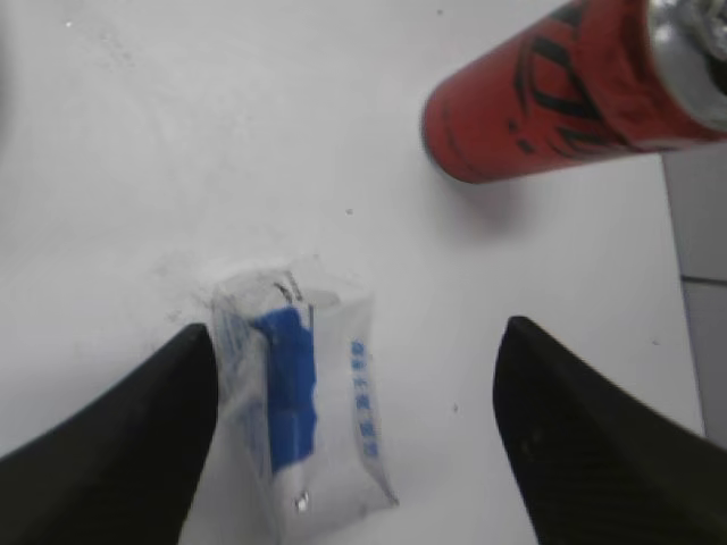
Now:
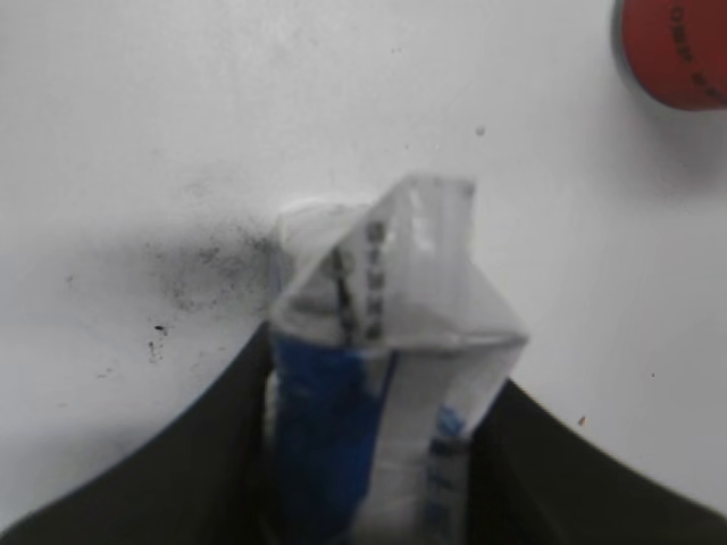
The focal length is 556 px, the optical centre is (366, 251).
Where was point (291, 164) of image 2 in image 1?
[224, 248]
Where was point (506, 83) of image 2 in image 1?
[359, 180]
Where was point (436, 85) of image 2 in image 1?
[314, 187]
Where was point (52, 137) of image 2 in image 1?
[62, 250]
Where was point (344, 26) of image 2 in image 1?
[249, 158]
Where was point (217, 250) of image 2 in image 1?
[179, 312]
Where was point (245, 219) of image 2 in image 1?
[196, 288]
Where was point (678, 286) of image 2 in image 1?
[500, 299]
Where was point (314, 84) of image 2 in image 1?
[233, 196]
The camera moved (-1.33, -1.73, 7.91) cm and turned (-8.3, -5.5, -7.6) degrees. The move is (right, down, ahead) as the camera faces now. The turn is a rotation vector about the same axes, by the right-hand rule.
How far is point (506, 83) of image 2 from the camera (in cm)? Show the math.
Match in image 1: (359, 180)
Lens distortion: small
Without the rotation = (359, 180) rotated by (8.3, 5.5, 7.6) degrees = (428, 99)
Parallax in x = 428 − 506 = -78 px
Pixels from centre = 428 − 366 = 62 px
Depth = (focal length × move right − pixels from centre × move ahead) / parallax = (556 × (-1.33) − 62 × 7.91) / (-78) = (-739.48 − 490.42) / (-78) = -1229.9 / (-78) = 15.8 cm
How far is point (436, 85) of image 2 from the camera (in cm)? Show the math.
Match in image 1: (314, 187)
Lens distortion: small
Without the rotation = (314, 187) rotated by (8.3, 5.5, 7.6) degrees = (381, 101)
Parallax in x = 381 − 436 = -55 px
Pixels from centre = 381 − 366 = 15 px
Depth = (focal length × move right − pixels from centre × move ahead) / parallax = (556 × (-1.33) − 15 × 7.91) / (-55) = (-739.48 − 118.65) / (-55) = -858.13 / (-55) = 15.6 cm
